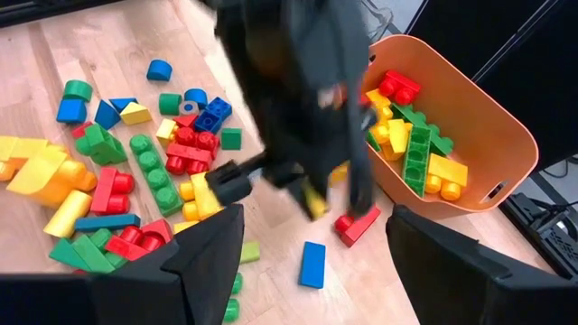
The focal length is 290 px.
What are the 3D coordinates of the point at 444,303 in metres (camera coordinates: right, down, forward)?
(0.039, 0.035, 0.073)

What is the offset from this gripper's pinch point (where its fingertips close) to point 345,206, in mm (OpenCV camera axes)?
(76, 48, 349)

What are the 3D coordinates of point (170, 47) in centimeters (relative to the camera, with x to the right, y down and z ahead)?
(-22.9, -22.3, 55.4)

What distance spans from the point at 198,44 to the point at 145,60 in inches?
3.97

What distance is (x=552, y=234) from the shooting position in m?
0.450

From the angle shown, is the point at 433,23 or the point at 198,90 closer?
the point at 198,90

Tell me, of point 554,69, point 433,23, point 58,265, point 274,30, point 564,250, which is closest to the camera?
point 274,30

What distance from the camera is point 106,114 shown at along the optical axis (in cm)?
45.2

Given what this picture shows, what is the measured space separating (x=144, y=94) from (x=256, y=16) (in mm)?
387

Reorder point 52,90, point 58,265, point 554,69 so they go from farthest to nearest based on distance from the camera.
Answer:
point 554,69 → point 52,90 → point 58,265

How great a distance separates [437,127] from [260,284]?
1.255 ft

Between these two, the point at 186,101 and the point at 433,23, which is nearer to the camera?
the point at 186,101

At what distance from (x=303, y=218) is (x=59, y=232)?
1.047ft

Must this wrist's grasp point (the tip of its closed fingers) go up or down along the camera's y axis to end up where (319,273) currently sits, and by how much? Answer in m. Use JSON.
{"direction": "down", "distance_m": 0.126}

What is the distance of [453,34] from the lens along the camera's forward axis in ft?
4.790

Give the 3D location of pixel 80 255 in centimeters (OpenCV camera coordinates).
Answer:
(-25.3, 11.1, 34.8)

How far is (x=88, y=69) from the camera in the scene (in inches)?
20.02

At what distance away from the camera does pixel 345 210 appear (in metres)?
0.449

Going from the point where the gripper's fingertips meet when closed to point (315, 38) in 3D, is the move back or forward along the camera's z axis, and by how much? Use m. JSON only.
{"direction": "forward", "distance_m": 0.061}

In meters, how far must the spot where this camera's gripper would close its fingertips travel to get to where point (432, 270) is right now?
0.043

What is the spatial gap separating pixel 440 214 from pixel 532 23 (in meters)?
1.210

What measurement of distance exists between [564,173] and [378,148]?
1740 millimetres

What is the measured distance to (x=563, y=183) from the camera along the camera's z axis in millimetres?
1538

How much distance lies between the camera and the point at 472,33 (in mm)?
1366

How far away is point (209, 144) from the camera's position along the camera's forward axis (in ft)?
1.434

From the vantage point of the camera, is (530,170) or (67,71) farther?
(67,71)

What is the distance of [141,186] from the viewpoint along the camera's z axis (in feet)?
1.404
